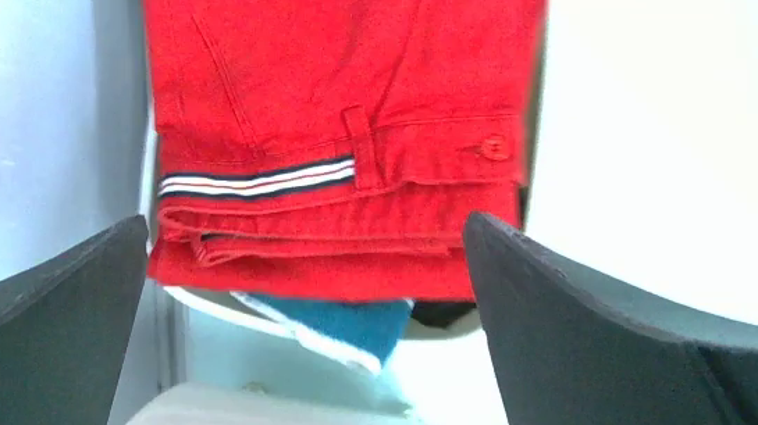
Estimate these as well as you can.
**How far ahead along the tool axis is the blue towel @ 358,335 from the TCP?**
4.3 centimetres

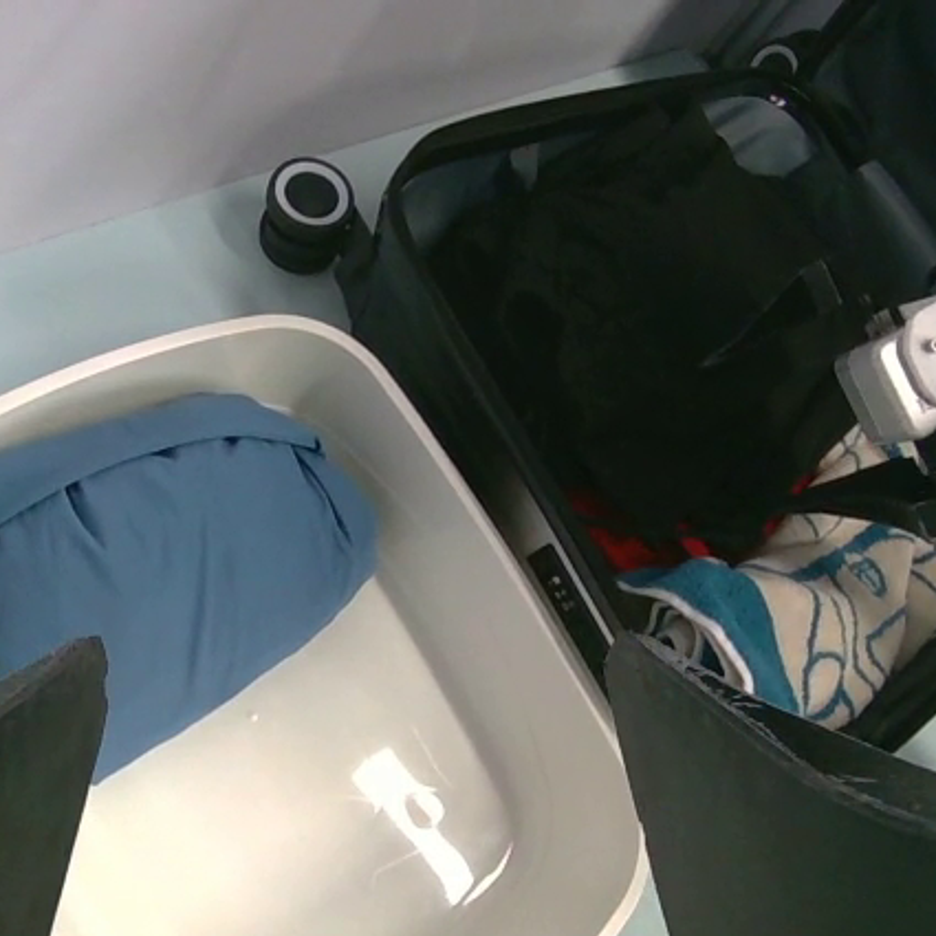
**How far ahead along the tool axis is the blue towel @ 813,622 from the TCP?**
17.3 centimetres

